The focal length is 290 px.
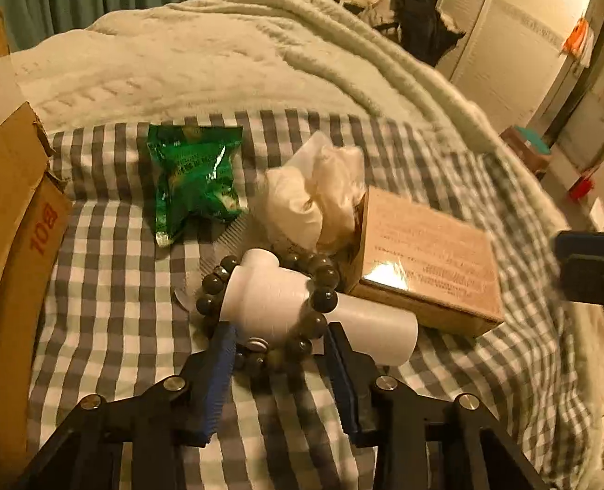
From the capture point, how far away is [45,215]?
10.3cm

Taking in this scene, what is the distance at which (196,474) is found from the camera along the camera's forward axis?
76mm

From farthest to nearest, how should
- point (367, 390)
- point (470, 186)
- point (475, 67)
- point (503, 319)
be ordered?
point (475, 67)
point (470, 186)
point (503, 319)
point (367, 390)

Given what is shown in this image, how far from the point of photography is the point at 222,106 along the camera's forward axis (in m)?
0.19

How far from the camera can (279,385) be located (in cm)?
12.3

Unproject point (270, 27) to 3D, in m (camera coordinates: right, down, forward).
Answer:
(-0.038, -0.321, 0.329)

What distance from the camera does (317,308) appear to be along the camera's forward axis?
11.7 cm

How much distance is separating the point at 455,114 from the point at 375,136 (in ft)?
0.58

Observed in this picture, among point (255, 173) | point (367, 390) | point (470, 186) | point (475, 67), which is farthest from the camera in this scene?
point (475, 67)

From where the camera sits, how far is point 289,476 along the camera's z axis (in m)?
0.08

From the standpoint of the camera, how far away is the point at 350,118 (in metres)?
0.21

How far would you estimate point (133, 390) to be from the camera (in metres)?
0.10

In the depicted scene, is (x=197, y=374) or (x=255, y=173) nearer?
(x=197, y=374)

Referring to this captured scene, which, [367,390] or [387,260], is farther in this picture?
[387,260]

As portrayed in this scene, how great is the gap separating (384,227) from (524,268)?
168mm

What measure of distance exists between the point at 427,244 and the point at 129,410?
0.16m

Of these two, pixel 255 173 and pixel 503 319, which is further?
pixel 255 173

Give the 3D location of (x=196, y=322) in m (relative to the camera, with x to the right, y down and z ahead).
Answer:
(-0.054, 0.040, 0.138)

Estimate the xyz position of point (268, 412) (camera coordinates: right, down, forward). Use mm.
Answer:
(-13, 73, 109)

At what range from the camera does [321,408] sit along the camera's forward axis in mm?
114

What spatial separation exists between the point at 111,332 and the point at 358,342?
124 millimetres

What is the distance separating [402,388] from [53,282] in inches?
6.95

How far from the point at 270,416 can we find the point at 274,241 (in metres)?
0.09
